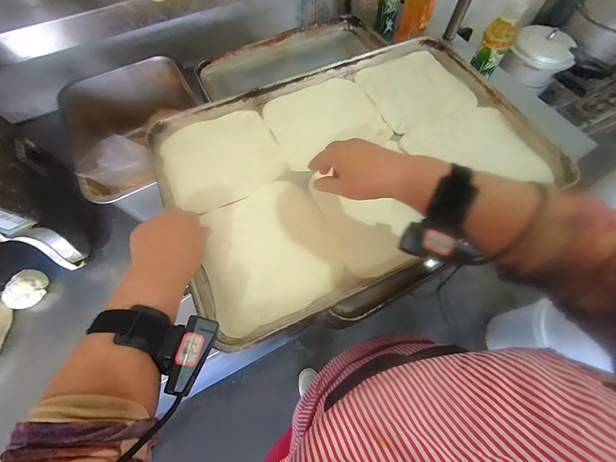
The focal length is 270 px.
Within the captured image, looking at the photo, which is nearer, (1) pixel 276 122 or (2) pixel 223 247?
(2) pixel 223 247

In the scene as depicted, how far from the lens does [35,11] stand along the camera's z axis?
0.465 metres

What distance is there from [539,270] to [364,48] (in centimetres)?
59.2

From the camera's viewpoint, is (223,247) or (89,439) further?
(223,247)

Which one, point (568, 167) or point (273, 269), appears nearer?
point (273, 269)

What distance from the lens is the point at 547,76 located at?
4.065ft

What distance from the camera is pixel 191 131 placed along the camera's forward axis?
47.5 centimetres

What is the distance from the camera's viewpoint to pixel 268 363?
3.969ft

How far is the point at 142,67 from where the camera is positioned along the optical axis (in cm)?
63.6

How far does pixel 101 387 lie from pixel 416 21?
42.30 inches

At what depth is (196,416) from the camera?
3.676 ft

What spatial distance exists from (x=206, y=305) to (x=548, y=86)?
5.795ft

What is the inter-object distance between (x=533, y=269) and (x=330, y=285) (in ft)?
0.713

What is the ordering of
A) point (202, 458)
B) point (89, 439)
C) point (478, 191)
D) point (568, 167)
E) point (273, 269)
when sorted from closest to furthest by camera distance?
point (89, 439) < point (478, 191) < point (273, 269) < point (568, 167) < point (202, 458)

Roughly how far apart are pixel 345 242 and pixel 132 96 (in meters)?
0.660

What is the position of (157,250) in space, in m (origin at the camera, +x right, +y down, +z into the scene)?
(-0.159, 0.021, 0.290)

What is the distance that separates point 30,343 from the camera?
54.4 cm

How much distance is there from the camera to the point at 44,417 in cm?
18.9

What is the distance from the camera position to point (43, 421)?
0.187 m

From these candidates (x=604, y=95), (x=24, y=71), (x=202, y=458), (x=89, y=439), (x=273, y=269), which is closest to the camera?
(x=89, y=439)

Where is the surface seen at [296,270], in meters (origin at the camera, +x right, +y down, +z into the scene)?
(-0.017, 0.056, 0.384)

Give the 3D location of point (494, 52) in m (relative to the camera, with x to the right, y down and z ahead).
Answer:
(0.445, -0.426, 0.652)

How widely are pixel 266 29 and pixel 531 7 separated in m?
1.398
